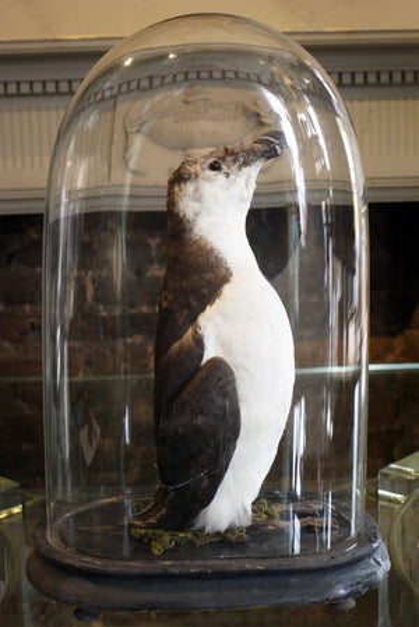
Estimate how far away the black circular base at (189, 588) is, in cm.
46.0
